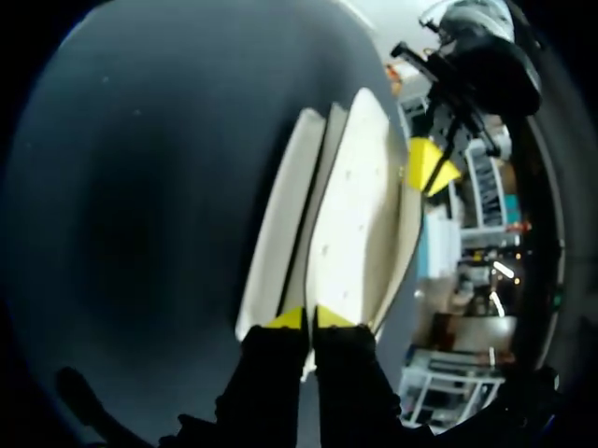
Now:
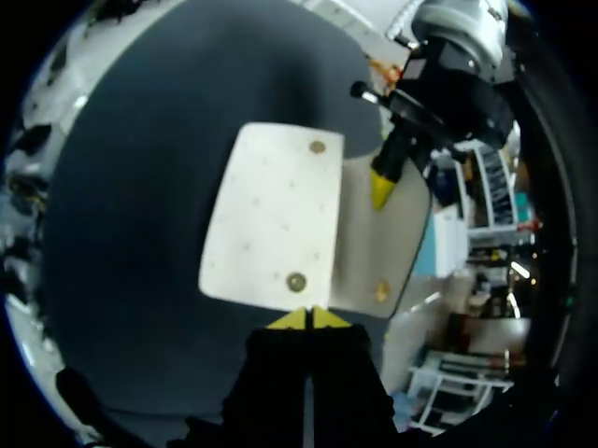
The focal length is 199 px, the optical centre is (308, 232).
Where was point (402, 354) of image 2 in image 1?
hidden
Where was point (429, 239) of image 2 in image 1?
[423, 239]
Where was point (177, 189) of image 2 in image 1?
[167, 153]
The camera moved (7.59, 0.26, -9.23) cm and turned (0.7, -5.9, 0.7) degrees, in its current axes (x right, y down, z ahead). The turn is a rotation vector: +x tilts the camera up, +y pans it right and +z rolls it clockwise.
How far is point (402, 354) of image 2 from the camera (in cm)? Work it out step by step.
Match in image 1: hidden, so can't triangulate
Estimated depth ≈ 216.6 cm
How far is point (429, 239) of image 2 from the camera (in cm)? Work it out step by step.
Match in image 1: (423, 239)
Lens distortion: too large to triangulate
Estimated depth ≈ 146.0 cm
